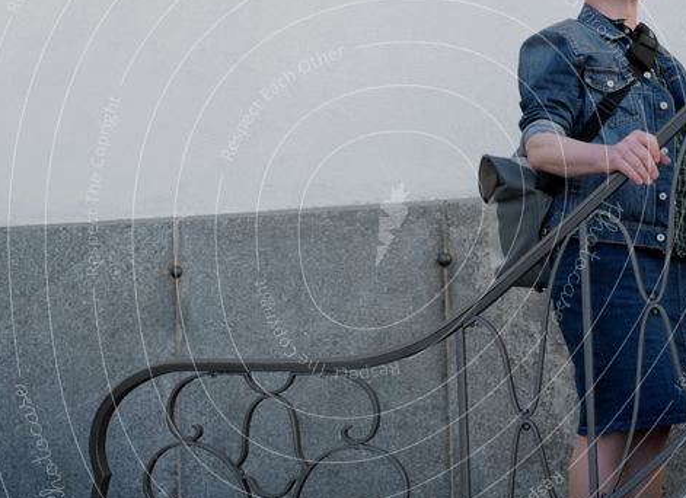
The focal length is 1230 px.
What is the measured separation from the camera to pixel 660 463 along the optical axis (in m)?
3.10

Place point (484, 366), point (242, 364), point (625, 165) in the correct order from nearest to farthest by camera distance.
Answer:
point (625, 165)
point (242, 364)
point (484, 366)

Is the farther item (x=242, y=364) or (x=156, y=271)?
(x=156, y=271)

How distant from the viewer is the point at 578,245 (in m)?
3.38

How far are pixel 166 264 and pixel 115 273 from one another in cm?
23

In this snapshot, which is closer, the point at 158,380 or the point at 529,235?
the point at 529,235

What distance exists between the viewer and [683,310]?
11.1 ft

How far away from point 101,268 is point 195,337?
51 cm

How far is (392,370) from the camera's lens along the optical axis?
4.76 metres

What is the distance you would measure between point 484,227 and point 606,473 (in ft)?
4.80

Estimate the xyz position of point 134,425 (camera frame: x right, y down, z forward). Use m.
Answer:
(-0.86, 0.73, 5.09)

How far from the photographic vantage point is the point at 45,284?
5270 millimetres

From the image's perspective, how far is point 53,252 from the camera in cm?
527

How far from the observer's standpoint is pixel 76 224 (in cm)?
524

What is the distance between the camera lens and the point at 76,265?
17.1 feet

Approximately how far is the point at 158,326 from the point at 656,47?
2.49 metres

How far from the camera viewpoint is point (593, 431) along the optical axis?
3256 millimetres

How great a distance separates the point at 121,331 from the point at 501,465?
1.67 meters

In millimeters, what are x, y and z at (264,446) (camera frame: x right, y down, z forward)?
(-313, 786, 4904)

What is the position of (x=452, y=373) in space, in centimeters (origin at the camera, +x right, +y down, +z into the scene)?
(41, 47, 465)

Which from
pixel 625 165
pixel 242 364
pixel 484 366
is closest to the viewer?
pixel 625 165

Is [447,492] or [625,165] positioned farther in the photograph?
[447,492]

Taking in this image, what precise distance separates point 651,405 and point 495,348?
4.62ft
